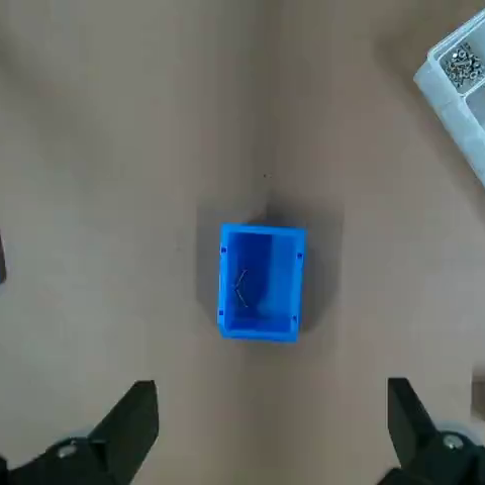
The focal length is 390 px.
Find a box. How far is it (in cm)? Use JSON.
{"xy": [224, 293], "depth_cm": 53.6}
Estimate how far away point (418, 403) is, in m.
0.117
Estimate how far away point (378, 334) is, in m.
0.620
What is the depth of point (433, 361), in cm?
62.4
